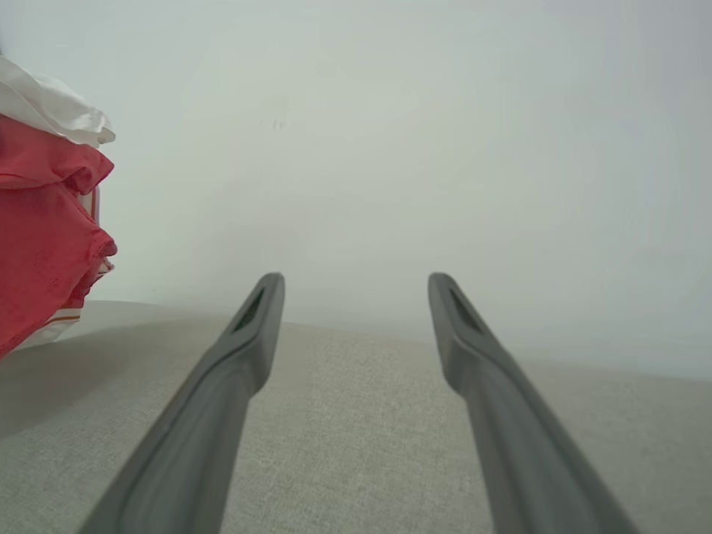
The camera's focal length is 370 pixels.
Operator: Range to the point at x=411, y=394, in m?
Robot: About 0.318 meters.
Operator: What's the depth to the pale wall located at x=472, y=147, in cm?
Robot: The pale wall located at x=472, y=147 sits about 48.5 centimeters away.
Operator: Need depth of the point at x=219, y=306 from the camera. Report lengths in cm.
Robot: Roughly 74.2 centimeters.
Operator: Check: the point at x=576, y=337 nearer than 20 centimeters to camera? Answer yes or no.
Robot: no
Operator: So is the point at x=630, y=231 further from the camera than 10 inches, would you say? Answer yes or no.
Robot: yes
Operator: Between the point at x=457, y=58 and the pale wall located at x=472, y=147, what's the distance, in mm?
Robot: Roughly 113 millimeters.
